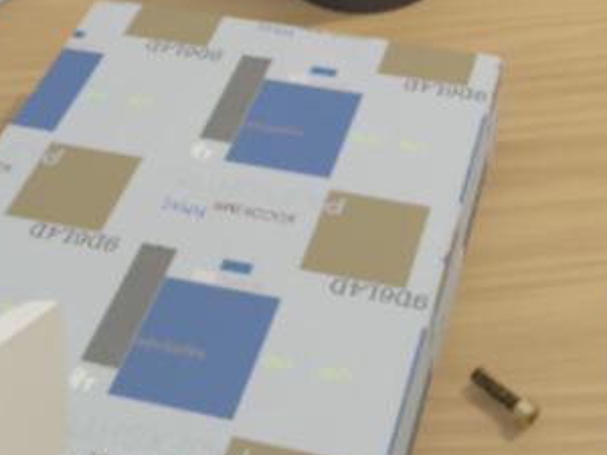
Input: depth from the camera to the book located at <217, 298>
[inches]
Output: 13.3in
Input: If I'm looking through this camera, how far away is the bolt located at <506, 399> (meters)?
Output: 0.347m
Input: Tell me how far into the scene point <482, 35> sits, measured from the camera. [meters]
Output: 0.471m
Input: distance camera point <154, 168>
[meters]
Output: 0.375m
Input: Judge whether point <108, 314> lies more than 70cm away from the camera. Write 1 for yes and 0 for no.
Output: 0
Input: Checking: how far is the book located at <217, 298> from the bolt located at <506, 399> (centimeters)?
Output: 8.3cm
